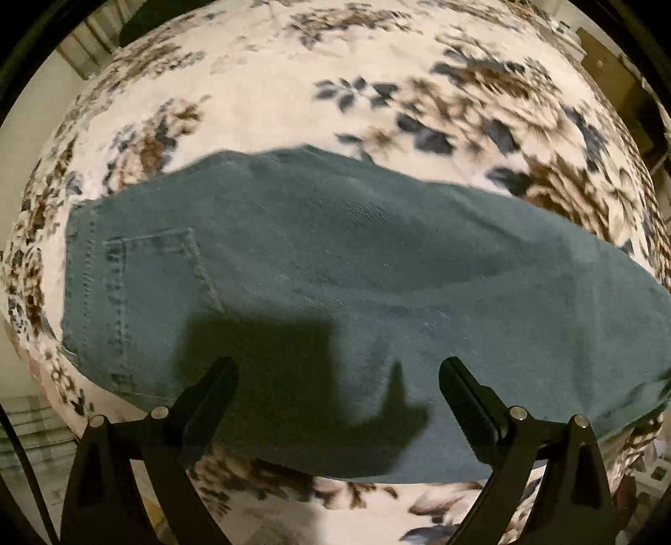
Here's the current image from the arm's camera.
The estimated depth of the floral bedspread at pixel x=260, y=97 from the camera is 21.2 cm.
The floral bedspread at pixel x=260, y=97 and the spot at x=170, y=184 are 13.2 cm apart.
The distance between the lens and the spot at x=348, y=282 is 16.7 cm.
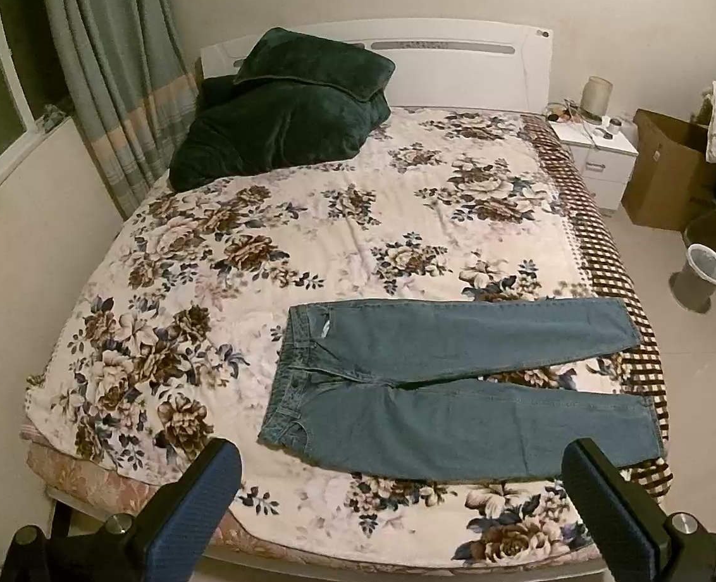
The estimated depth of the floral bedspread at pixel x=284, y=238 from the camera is 117.8 cm.
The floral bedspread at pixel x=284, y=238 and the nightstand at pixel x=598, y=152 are 156.7 cm apart.
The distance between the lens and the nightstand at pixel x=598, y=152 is 157.7 cm.
